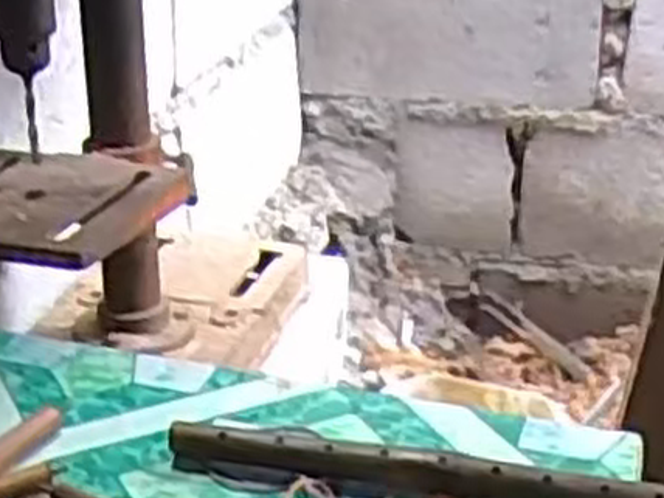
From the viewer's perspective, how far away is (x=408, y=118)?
1670 mm

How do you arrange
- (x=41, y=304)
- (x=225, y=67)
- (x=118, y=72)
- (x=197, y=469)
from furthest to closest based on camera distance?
(x=225, y=67) > (x=41, y=304) > (x=118, y=72) > (x=197, y=469)

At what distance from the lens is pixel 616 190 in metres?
1.624

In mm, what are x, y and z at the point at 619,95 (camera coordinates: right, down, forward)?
(374, -200, 1587)

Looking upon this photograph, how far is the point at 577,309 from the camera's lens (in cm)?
167.0

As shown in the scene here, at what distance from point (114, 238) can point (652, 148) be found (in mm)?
981

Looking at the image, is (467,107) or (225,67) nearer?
(225,67)

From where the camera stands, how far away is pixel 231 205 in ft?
5.086

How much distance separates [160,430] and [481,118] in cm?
115.4

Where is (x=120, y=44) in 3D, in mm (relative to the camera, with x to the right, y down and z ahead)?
(-159, -154, 910)

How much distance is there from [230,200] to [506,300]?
16.94 inches

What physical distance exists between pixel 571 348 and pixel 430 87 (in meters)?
0.396

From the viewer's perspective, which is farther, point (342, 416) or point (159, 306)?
point (159, 306)

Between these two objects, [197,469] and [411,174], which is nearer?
[197,469]

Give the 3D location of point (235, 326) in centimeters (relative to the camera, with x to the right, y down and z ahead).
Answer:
(-8.1, 6.4, 100.5)

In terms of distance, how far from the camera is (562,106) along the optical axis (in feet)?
5.267

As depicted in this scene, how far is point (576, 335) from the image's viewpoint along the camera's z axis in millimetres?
1657

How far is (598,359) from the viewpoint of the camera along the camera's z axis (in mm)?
1606

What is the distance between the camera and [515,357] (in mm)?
1524

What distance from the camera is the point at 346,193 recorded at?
1680 millimetres

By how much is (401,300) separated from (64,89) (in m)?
0.731

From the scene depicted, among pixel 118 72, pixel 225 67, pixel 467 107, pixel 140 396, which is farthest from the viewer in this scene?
pixel 467 107

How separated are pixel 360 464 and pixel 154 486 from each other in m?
0.089
